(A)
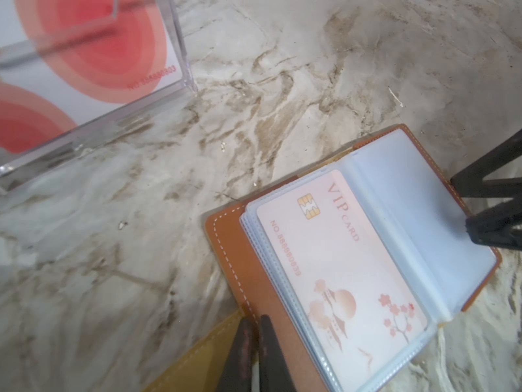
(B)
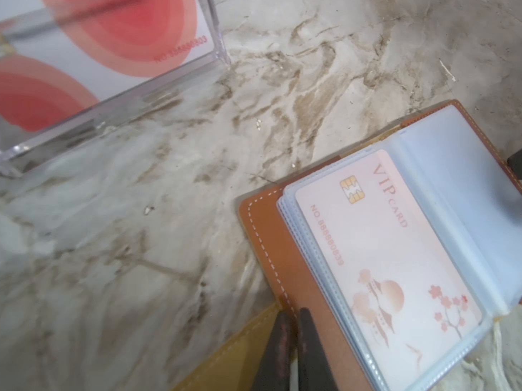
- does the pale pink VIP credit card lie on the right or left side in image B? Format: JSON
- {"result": "right"}
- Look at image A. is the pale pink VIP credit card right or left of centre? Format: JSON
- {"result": "right"}
